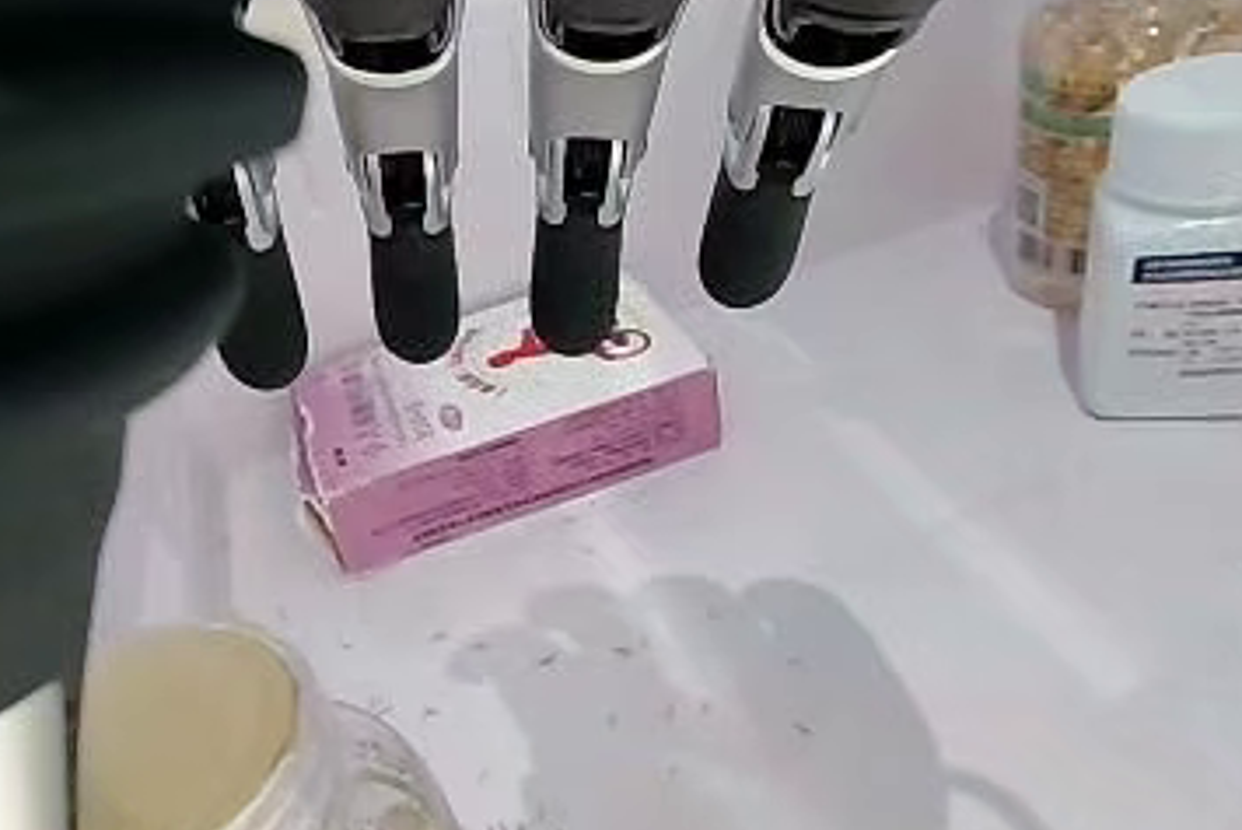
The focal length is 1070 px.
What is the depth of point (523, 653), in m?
0.244
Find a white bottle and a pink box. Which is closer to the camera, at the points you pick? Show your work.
White bottle: at (1205, 236), depth ≈ 22.3 cm
Pink box: at (505, 436), depth ≈ 26.8 cm
Comparison: 22.3 < 26.8
Closer to the camera: white bottle
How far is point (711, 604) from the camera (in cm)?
24.3
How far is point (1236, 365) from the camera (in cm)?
23.6
